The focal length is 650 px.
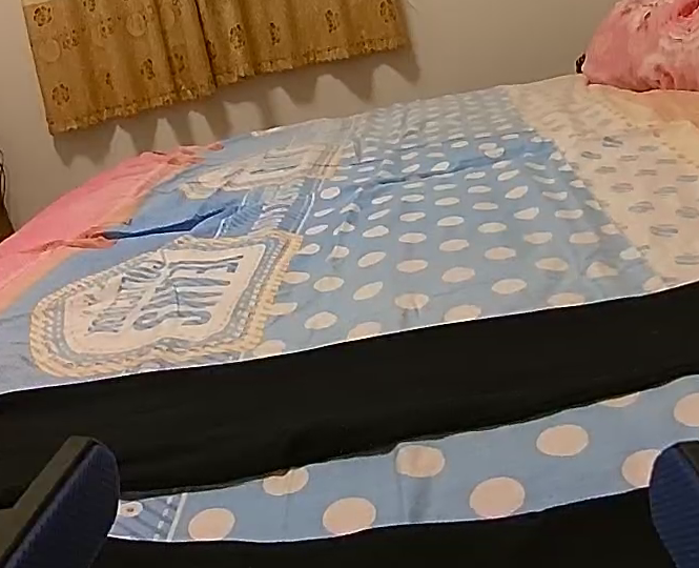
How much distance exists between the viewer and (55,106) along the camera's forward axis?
7.706 ft

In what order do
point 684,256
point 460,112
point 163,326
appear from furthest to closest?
point 460,112, point 163,326, point 684,256

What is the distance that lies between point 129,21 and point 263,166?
1449 millimetres

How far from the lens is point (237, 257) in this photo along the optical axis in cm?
79.2

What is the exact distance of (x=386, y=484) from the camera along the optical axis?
37.5cm

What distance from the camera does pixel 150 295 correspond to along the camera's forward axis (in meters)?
0.74

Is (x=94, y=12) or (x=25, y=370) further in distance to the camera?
(x=94, y=12)

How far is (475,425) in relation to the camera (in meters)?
0.40

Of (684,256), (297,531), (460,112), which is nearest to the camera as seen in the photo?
(297,531)

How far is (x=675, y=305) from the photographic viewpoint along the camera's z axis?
460mm

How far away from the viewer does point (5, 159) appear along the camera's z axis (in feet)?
8.18

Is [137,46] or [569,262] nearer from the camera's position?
[569,262]

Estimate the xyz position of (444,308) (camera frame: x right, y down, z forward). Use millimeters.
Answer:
(82, 22, 555)

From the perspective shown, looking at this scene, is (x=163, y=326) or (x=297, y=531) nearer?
(x=297, y=531)

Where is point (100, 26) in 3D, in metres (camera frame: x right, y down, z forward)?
(-0.969, -0.976, 2.216)

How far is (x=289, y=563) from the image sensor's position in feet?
1.08

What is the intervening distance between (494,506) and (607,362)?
0.477ft

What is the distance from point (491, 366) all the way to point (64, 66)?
7.823ft

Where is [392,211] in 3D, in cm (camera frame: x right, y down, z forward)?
(5.4, -9.0, 80.9)

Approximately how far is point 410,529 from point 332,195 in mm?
676

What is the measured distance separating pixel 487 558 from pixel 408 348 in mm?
222

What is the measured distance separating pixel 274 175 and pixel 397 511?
0.85 metres

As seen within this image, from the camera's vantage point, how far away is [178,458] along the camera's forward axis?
429mm
